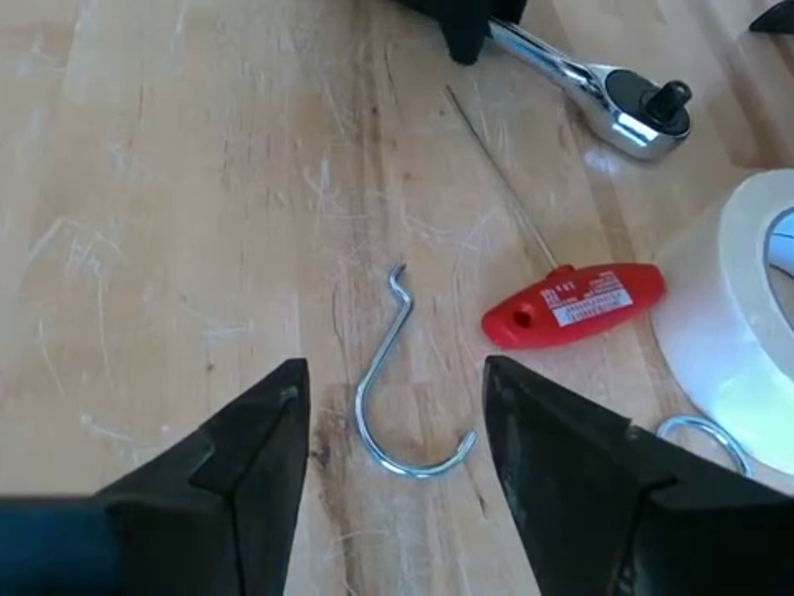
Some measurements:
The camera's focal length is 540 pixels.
In pixel coordinates where y counts downward from the top row, which of the bent metal hook near (402, 469) or the white tape roll near (793, 224) has the larger y value?
1) the white tape roll
2) the bent metal hook
=> 2) the bent metal hook
Going sideways from the left border of the picture to the bent metal hook near (402, 469), would the path cross the white tape roll near (793, 224)'s horizontal position?
1) yes
2) no
=> 2) no
If the white tape roll near (793, 224) and the bent metal hook near (402, 469) exchange spots in this image, where does the bent metal hook near (402, 469) sit relative to the white tape roll near (793, 224), right or left?
1) right
2) left
=> 1) right
